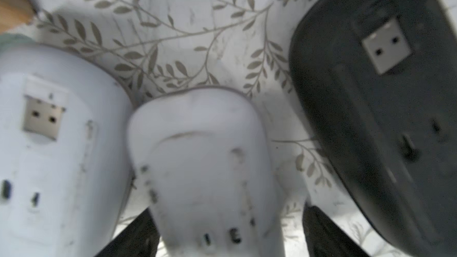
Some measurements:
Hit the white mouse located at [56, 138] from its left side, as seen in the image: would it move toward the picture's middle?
yes
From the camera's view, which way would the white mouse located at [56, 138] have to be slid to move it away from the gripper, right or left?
left
